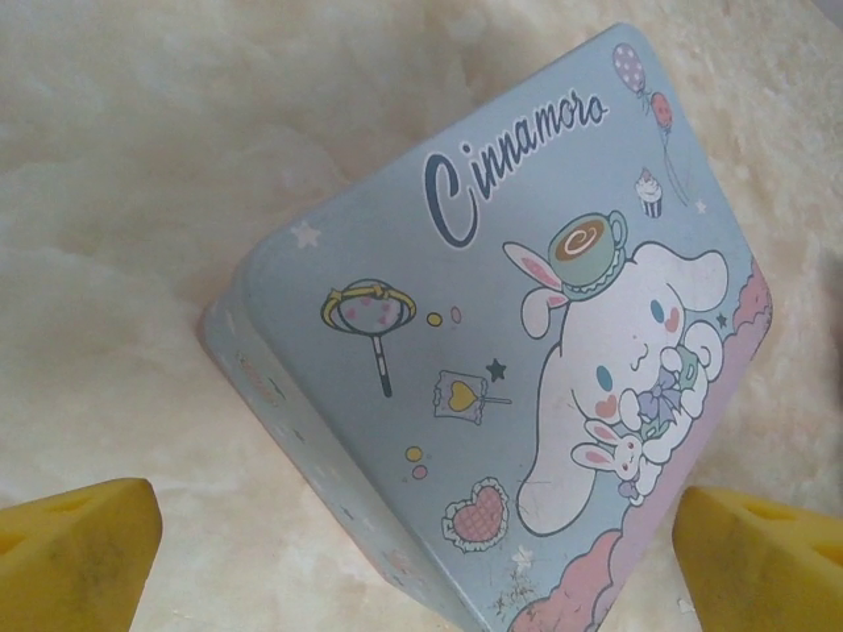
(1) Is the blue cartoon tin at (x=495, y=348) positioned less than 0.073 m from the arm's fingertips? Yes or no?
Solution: yes
